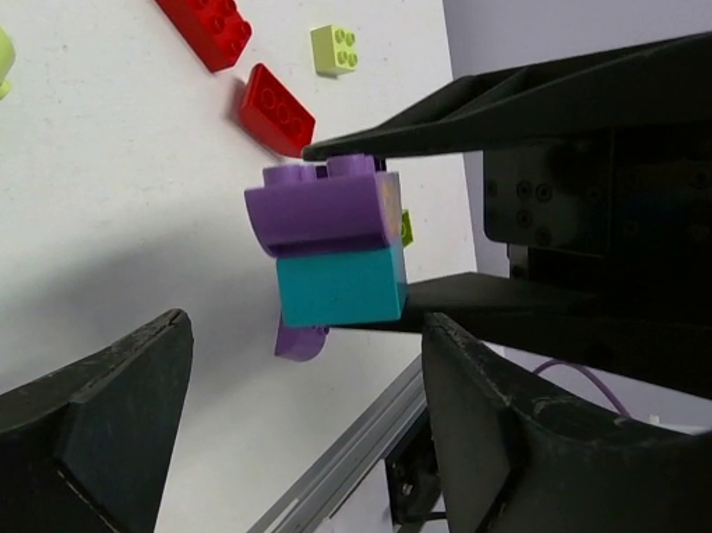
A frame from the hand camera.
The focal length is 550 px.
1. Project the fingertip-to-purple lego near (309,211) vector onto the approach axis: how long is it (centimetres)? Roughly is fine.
1 cm
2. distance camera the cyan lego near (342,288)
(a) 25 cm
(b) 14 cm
(b)
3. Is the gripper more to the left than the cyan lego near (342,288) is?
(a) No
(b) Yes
(b)
